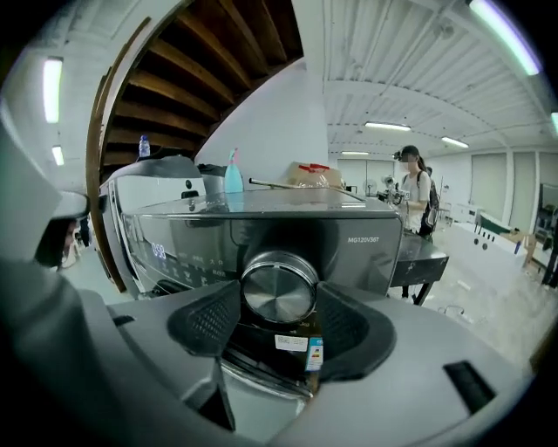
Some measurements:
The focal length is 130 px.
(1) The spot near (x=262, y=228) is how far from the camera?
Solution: 10.5 cm.
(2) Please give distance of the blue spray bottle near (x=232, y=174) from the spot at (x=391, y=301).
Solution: 60.9 cm.
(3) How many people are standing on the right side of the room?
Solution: One person
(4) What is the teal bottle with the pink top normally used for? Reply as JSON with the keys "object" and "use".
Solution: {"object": "spray bottle", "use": "spraying liquid, such as a cleaner"}
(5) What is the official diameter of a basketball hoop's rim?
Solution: 18 inches (about 46 cm)
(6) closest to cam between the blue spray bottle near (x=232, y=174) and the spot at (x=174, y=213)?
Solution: The spot at (x=174, y=213).
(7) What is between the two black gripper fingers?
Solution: A round, shiny knob on the front of a dark appliance is between the fingers.
